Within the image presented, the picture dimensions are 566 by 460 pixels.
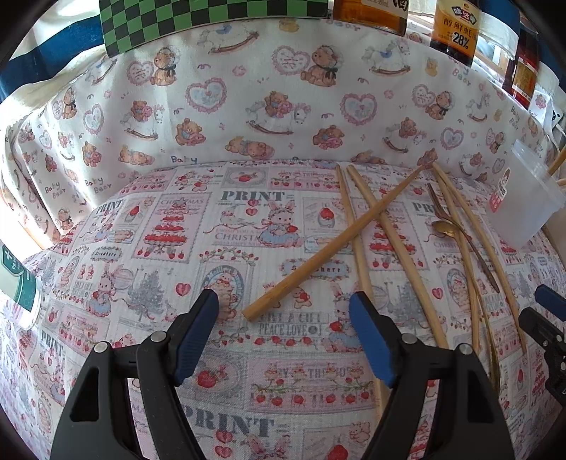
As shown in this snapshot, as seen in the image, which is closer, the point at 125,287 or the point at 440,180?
the point at 125,287

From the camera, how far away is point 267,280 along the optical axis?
13.3cm

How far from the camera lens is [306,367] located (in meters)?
0.100

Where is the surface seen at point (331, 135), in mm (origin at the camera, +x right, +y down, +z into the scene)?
(47, -96, 186)

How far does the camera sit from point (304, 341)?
0.360 feet

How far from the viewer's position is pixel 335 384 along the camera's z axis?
93 millimetres

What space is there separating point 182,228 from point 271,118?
0.120 m

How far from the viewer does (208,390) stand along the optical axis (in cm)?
9.0

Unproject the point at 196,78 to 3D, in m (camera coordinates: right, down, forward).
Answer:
(-0.070, -0.130, 0.134)

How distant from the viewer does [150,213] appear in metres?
0.170

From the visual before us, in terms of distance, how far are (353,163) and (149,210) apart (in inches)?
8.18

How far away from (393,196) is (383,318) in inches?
5.22

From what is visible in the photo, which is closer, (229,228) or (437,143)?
(229,228)

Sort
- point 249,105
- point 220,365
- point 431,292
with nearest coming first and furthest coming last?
1. point 220,365
2. point 431,292
3. point 249,105

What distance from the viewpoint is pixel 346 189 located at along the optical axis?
18.7 cm

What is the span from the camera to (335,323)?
0.116 m

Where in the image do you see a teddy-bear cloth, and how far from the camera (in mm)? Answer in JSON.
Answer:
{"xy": [283, 106], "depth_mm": 162}

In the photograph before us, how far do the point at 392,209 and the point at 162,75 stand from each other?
23.4cm
